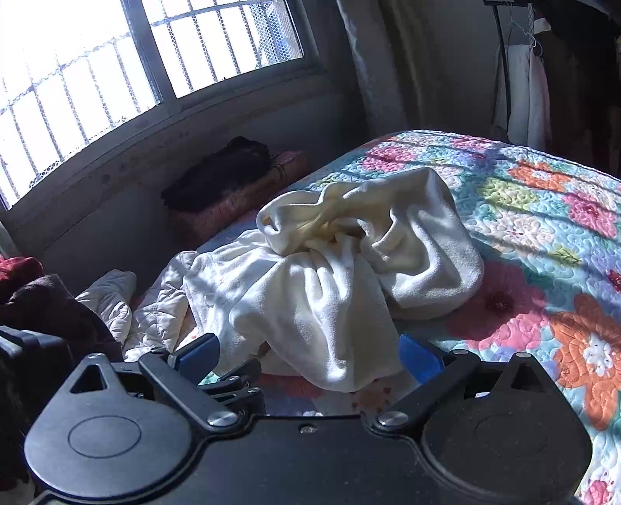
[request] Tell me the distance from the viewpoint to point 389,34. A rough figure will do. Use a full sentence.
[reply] The depth of point 389,34 is 36 in.
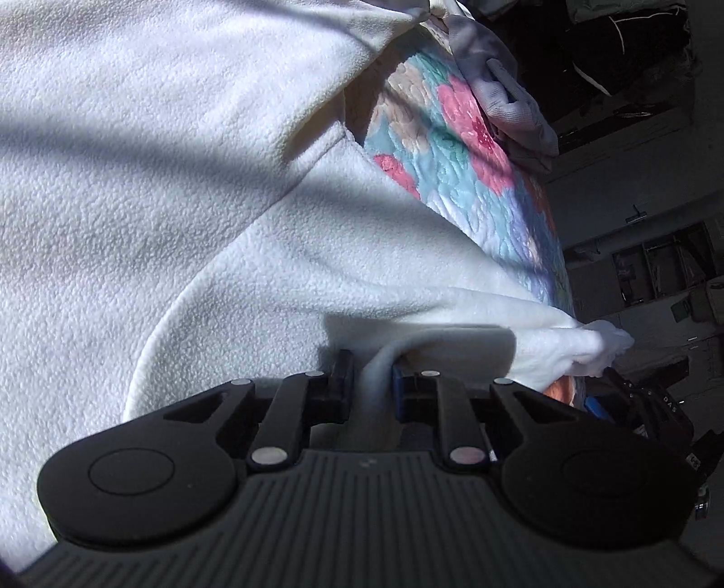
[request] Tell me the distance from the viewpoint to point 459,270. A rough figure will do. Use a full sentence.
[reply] The depth of point 459,270 is 7 in.
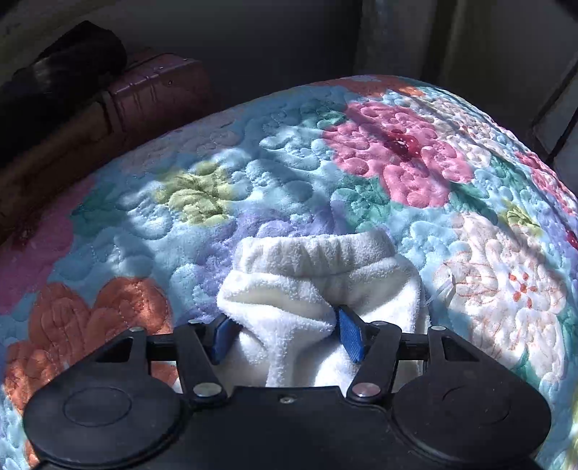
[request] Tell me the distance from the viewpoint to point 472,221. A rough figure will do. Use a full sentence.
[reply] The depth of point 472,221 is 7 in.
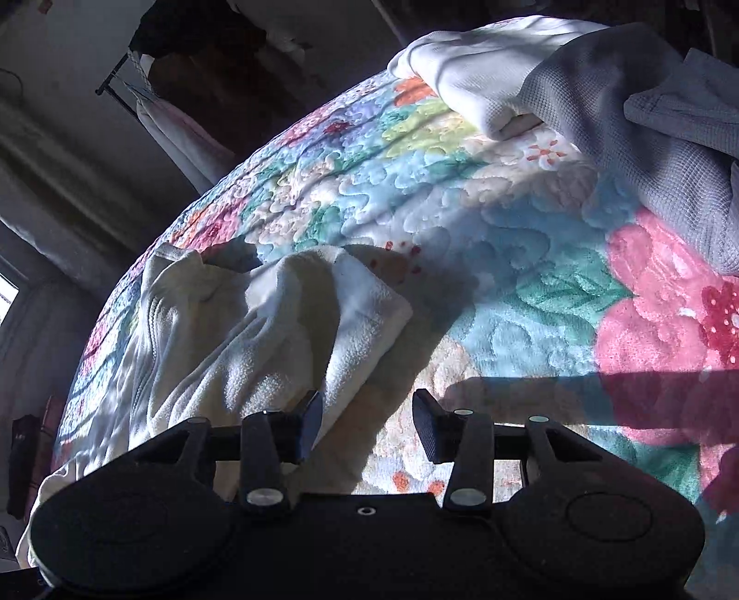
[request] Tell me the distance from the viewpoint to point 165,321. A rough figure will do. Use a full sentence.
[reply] The depth of point 165,321 is 11 in.
